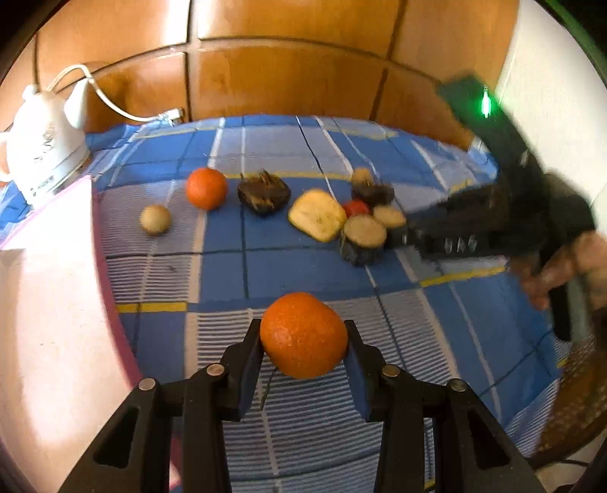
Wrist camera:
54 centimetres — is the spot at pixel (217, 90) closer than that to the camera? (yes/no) yes
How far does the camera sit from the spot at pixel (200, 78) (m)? 0.297
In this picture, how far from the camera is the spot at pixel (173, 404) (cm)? 6.1
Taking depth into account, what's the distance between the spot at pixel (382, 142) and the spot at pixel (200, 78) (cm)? 36.2
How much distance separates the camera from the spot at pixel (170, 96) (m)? 0.303
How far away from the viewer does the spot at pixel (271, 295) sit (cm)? 15.7
